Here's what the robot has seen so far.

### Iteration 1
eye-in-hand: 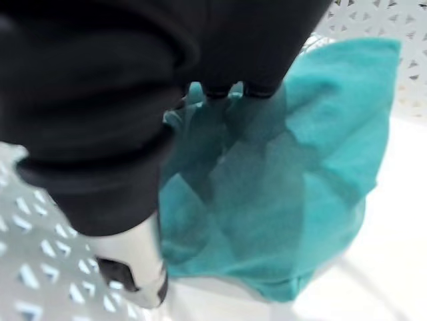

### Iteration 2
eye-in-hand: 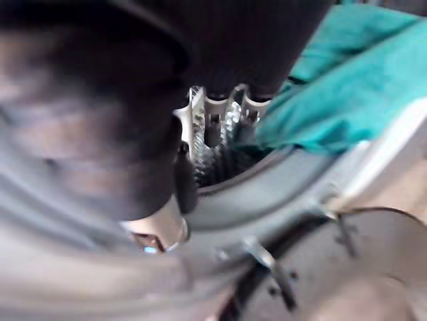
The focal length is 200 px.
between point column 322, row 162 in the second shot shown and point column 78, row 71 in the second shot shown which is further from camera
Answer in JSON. {"value": "point column 322, row 162 in the second shot shown"}
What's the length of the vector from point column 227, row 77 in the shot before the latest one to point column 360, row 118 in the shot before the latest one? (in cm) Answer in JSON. {"value_cm": 8.4}
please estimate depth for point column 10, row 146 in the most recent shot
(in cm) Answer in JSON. {"value_cm": 12.4}
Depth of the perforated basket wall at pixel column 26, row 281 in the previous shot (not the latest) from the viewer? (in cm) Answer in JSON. {"value_cm": 7.7}
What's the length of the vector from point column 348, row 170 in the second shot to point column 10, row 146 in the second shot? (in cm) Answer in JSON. {"value_cm": 32.3}
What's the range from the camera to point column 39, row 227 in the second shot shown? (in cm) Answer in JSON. {"value_cm": 13.8}
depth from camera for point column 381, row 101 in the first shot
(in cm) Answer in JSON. {"value_cm": 11.2}
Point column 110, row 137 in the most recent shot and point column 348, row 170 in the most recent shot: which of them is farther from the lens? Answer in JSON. {"value": "point column 348, row 170 in the most recent shot"}
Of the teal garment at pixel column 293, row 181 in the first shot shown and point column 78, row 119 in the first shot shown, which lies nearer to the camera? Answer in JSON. {"value": "point column 78, row 119 in the first shot shown"}
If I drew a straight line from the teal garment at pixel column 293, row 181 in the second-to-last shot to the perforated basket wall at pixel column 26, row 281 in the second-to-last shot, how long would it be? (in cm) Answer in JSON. {"value_cm": 12.6}
